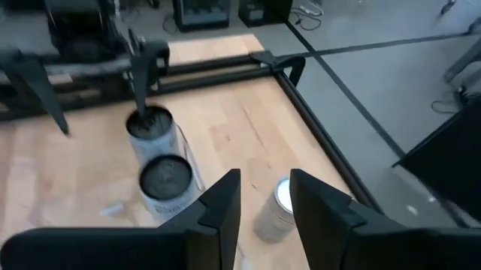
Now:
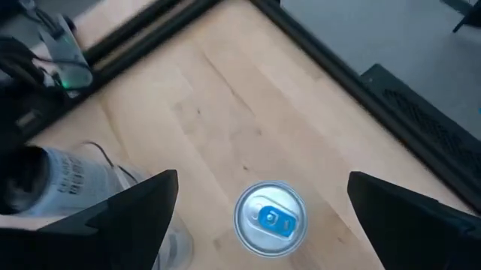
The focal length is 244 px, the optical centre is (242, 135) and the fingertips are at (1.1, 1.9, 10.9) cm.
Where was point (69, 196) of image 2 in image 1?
[168, 146]
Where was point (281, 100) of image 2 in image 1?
[288, 151]
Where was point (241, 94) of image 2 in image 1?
[261, 137]
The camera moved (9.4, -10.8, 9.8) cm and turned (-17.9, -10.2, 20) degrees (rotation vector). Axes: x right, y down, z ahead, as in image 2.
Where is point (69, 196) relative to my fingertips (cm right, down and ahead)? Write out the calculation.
Same point in image 1: (168, 146)
Lens distortion: small
Without the rotation = (168, 146) rotated by (17.9, 10.2, -20) degrees = (207, 88)
Shift in x = 207 - 69 = 138 px
Pixels from centre = 207 - 242 = -35 px
Depth = (focal length × move right - pixels from centre × move ahead) / shift = (244 × 9.4 - (-35) × 9.8) / 138 = (2293.6 - (-343)) / 138 = 2636.6 / 138 = 19.1 cm
Right of the camera ≈ -13.7 cm
Down from the camera ≈ 4.8 cm
From the fingertips = (right, down, depth) - fingertips = (-13.7, 4.8, 19.1) - (1.1, 1.9, 10.9) = (-14.8, 2.9, 8.2) cm
Would closing now pinch that exact spot? no
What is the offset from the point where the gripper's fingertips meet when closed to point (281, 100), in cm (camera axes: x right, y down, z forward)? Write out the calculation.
Same point in image 1: (288, 151)
Lens distortion: small
Without the rotation = (288, 151) rotated by (17.9, 10.2, -20) degrees = (326, 47)
Shift in y = 47 - 100 = -53 px
Pixels from centre = 47 - 135 = -88 px
Depth = (focal length × move down - pixels from centre × move ahead) / shift = (244 × (-10.8) - (-88) × 9.8) / (-53) = (-2635.2 - (-862.4)) / (-53) = -1772.8 / (-53) = 33.4 cm
Right of the camera = (x - centre x) × depth / focal length = (281 - 242) × 33.4 / 244 = 5.3 cm
Down from the camera = (y - centre y) × depth / focal length = (100 - 135) × 33.4 / 244 = -4.8 cm
From the fingertips = (right, down, depth) - fingertips = (5.3, -4.8, 33.4) - (1.1, 1.9, 10.9) = (4.2, -6.7, 22.5) cm
Would closing now pinch that exact spot? no
